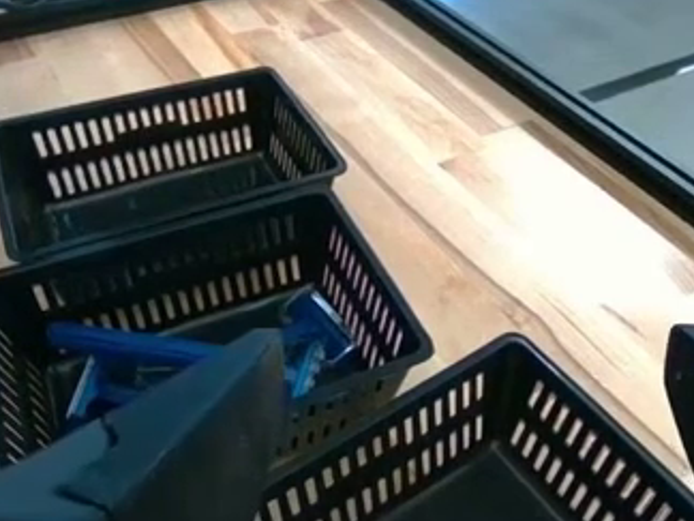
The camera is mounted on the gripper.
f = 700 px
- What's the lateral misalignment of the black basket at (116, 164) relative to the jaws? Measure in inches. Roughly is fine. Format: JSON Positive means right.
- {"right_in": -7}
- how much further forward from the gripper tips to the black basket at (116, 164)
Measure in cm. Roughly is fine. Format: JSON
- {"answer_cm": 29}
